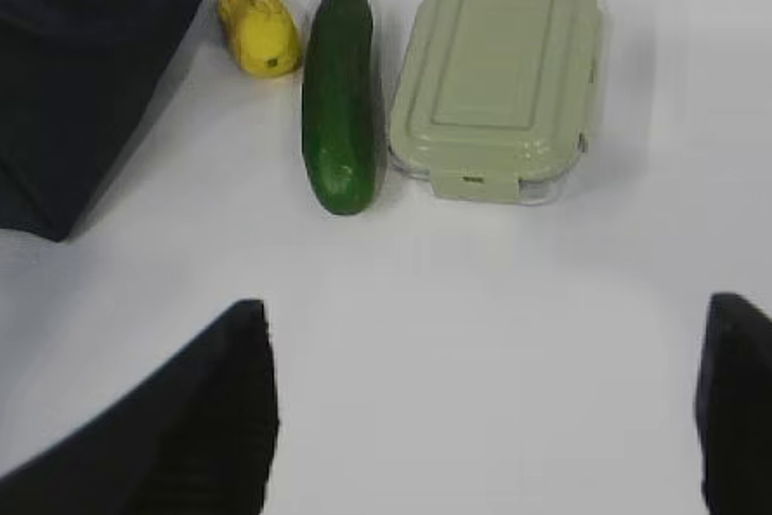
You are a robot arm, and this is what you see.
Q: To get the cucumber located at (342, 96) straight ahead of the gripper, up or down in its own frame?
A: down
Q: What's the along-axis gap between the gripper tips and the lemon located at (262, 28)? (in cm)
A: 40.6
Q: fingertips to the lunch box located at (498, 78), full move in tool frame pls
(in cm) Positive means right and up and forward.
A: 1.5, -6.3, 32.0
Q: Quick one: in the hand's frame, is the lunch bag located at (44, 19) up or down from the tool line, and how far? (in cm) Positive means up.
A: -3.3
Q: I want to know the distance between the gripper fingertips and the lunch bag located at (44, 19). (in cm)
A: 39.3
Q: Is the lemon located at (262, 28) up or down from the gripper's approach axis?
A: down
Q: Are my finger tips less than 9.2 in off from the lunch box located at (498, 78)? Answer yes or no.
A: No
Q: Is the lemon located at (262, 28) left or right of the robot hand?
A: left
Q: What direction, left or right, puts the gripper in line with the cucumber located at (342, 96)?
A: left
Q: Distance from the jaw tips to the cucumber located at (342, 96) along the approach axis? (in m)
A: 0.351
